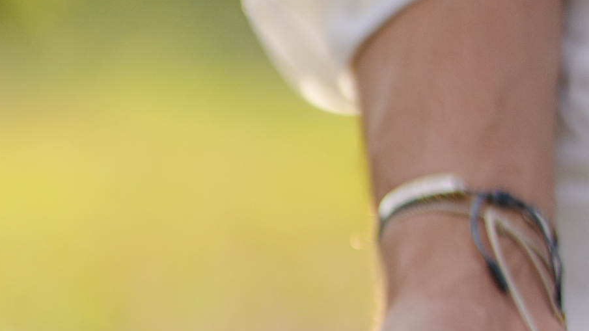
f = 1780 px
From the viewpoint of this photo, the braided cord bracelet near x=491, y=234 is 691 mm away.
